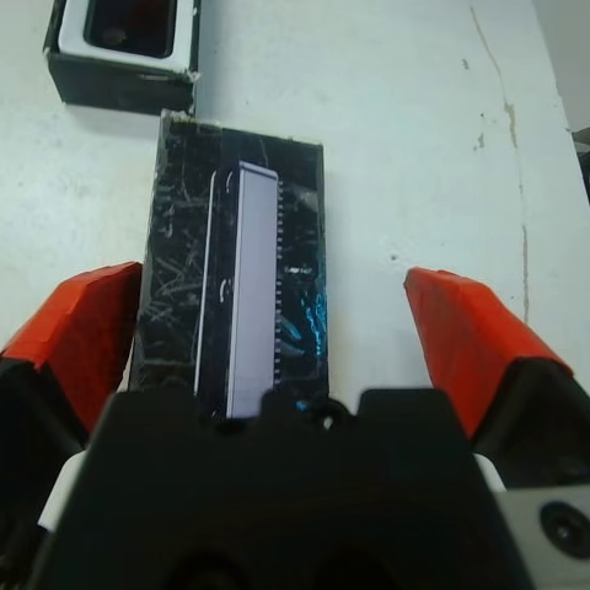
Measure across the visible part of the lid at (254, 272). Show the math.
Real span: about 5.3 cm
Opposite edges: (145, 259), (324, 281)
Apparent span = sqrt((324 - 145)^2 + (281 - 259)^2) = 180 px
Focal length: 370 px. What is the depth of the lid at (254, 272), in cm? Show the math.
Depth = focal length * real span / apparent span = 370 * 5.3 / 180 = 10.9 cm
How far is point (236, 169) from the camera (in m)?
0.12
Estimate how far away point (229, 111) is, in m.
0.16
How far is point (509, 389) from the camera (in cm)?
7.5
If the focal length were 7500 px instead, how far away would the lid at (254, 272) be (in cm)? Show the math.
Depth = focal length * real span / apparent span = 7500 * 5.3 / 180 = 220.8 cm
